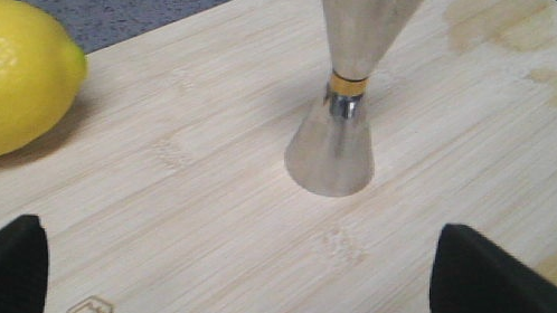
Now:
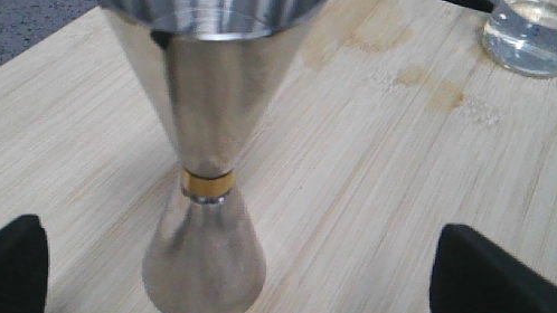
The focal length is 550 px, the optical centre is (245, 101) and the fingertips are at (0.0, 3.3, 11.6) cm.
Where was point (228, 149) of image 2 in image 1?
[366, 55]
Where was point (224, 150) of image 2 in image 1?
[363, 55]
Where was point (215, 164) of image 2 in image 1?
[355, 68]
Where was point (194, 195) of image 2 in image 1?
[335, 92]
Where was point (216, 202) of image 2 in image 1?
[348, 102]
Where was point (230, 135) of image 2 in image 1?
[367, 45]
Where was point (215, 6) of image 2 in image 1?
out of view
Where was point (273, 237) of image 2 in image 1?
[385, 156]
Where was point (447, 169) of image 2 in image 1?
[548, 149]
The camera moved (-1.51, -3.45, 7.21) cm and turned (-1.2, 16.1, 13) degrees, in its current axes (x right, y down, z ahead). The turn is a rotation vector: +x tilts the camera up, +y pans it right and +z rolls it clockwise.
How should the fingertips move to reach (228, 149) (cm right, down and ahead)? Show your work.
Same point in image 1: (366, 55)
Lens distortion: small
Corrected for the turn = (366, 55) rotated by (1.2, -16.1, -13) degrees = (196, 36)
Shift in y = 36 - 149 = -113 px
Pixels from centre = 36 - 101 = -65 px
Depth = (focal length × move down - pixels from centre × move ahead) / shift = (550 × (-3.45) - (-65) × 7.21) / (-113) = (-1897.5 - (-468.65)) / (-113) = -1428.85 / (-113) = 12.6 cm
Right of the camera = (x - centre x) × depth / focal length = (228 - 245) × 12.6 / 550 = -0.4 cm
Down from the camera = (y - centre y) × depth / focal length = (149 - 101) × 12.6 / 550 = 1.1 cm
Offset = (right, down, depth) - fingertips = (-0.4, 1.1, 12.6) - (0.0, 3.3, 11.6) = (-0.4, -2.2, 1.0) cm
Between the fingers? no
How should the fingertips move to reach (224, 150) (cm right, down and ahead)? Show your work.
Same point in image 1: (363, 55)
Lens distortion: small
Corrected for the turn = (363, 55) rotated by (1.2, -16.1, -13) degrees = (194, 37)
Shift in y = 37 - 150 = -113 px
Pixels from centre = 37 - 101 = -64 px
Depth = (focal length × move down - pixels from centre × move ahead) / shift = (550 × (-3.45) - (-64) × 7.21) / (-113) = (-1897.5 - (-461.44)) / (-113) = -1436.06 / (-113) = 12.7 cm
Right of the camera = (x - centre x) × depth / focal length = (224 - 245) × 12.7 / 550 = -0.5 cm
Down from the camera = (y - centre y) × depth / focal length = (150 - 101) × 12.7 / 550 = 1.1 cm
Offset = (right, down, depth) - fingertips = (-0.5, 1.1, 12.7) - (0.0, 3.3, 11.6) = (-0.5, -2.2, 1.1) cm
Between the fingers? no
